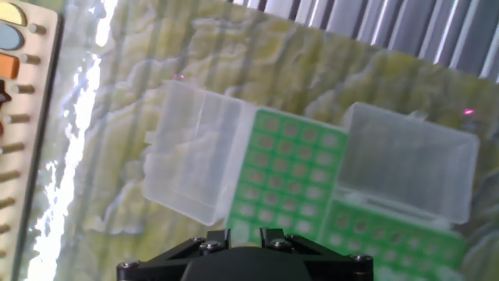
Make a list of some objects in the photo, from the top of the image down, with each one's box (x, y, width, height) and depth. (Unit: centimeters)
1. corrugated metal sheet: [228, 0, 271, 83], 42.9 cm
2. wooden peg board: [0, 0, 62, 280], 44.0 cm

